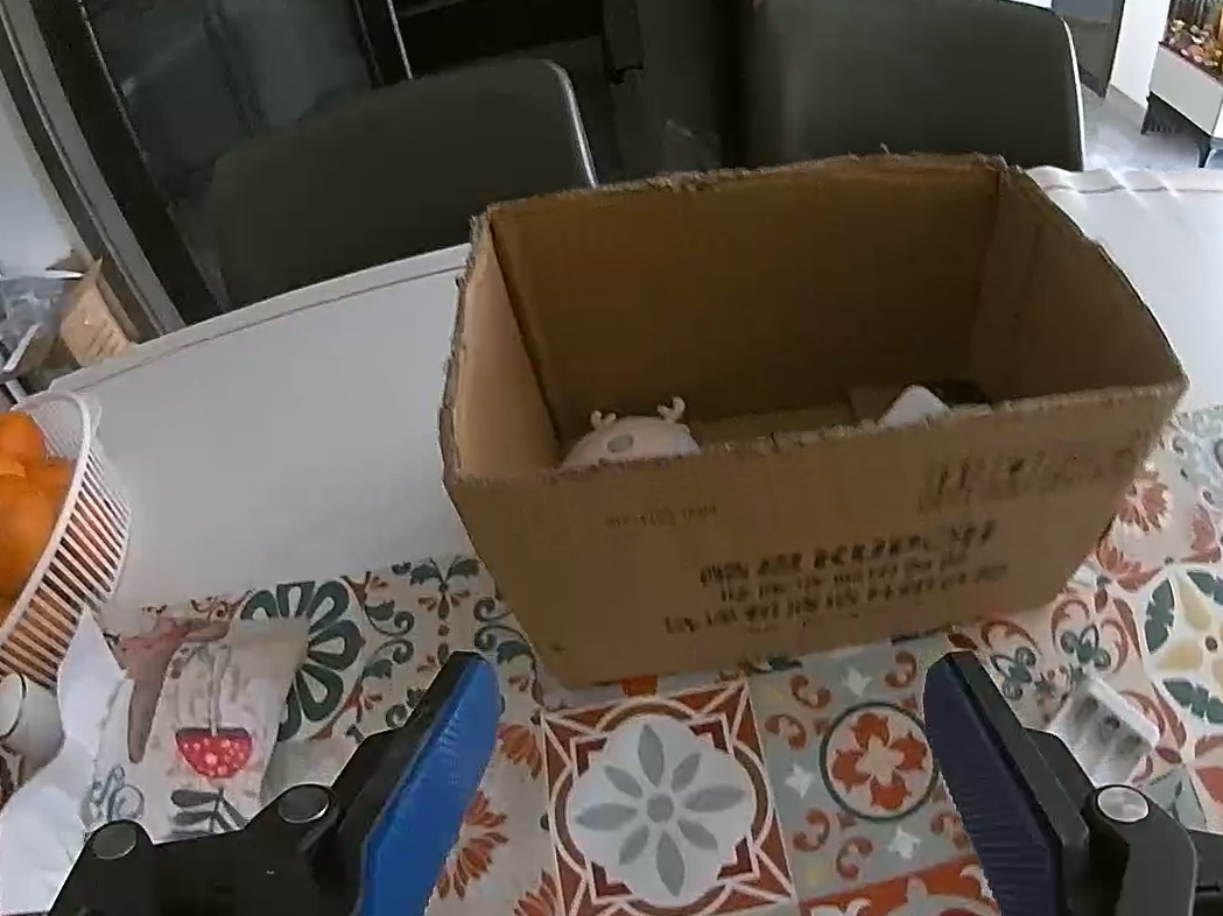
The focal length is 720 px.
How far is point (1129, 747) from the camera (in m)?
0.26
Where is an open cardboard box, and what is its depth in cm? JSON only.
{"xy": [812, 547], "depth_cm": 22.9}
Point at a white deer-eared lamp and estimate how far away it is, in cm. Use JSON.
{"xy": [628, 436], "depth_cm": 32.8}
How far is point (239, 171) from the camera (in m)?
0.50
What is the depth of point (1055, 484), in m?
0.22
